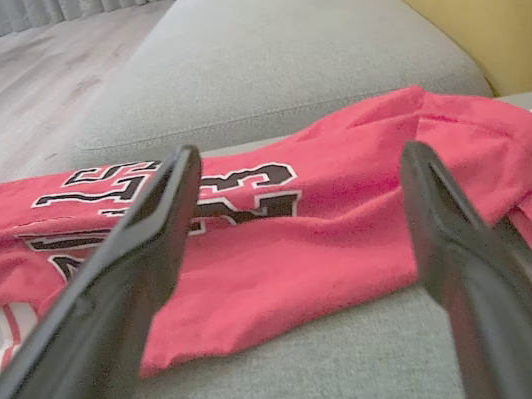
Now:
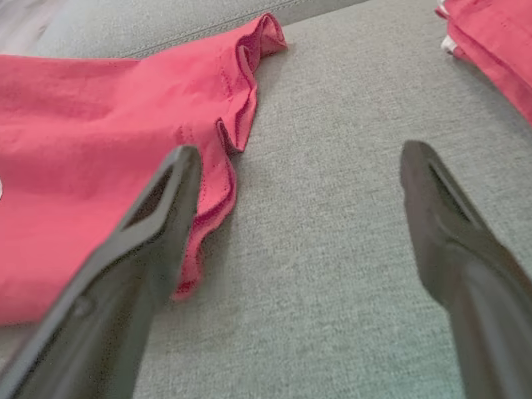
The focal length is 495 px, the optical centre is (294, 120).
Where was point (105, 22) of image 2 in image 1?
[157, 100]
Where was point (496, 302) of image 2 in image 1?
on the gripper
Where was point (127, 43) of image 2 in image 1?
[175, 122]
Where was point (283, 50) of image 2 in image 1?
hidden
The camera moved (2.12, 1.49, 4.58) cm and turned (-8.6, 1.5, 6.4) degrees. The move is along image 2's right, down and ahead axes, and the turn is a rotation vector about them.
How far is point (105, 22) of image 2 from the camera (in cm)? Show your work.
In image 1: (157, 100)
Lens distortion: small
With the camera's turn undone = (157, 100) rotated by (8.6, -1.5, -6.4) degrees = (135, 41)
Disparity in x = 135 - 105 = 30 px
Pixels from centre = 135 - 294 = -159 px
Depth = (focal length * move right - pixels from centre * move ahead) / disparity = (495 * 2.12 - (-159) * 4.58) / 30 = (1049.4 - (-728.22)) / 30 = 1777.62 / 30 = 59.3 cm
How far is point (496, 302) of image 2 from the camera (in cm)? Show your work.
In image 1: it moves with the camera, so can't triangulate
Depth by eye: about 7.1 cm
